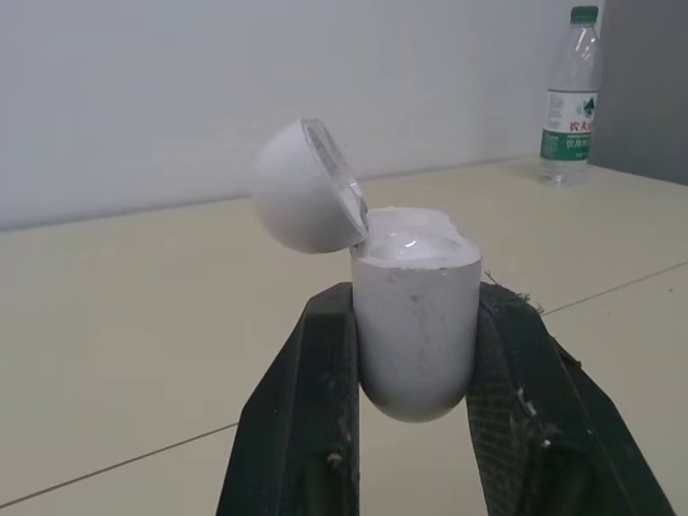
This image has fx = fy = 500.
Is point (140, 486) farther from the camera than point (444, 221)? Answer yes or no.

Yes.

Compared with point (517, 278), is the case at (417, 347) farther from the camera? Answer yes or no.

No.

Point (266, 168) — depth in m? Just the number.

0.074

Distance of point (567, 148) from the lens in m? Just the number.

0.666

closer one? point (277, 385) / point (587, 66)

point (277, 385)

